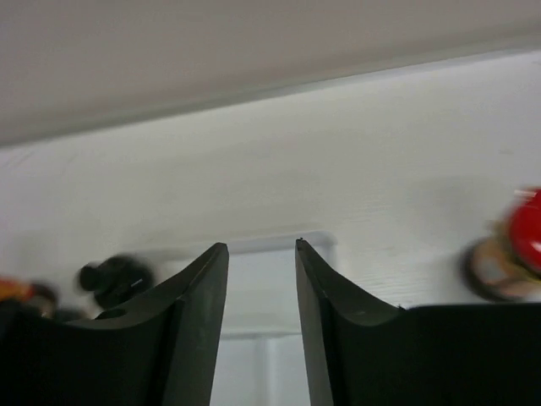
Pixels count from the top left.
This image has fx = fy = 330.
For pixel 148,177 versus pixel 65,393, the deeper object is pixel 148,177.
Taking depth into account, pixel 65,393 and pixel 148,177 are 18 inches apart.
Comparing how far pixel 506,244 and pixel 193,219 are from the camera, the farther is pixel 193,219.
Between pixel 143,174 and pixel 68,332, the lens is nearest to pixel 68,332.
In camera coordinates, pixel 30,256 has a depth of 18 inches.
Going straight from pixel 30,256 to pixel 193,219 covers 10 inches.
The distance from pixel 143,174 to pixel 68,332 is 19 inches.
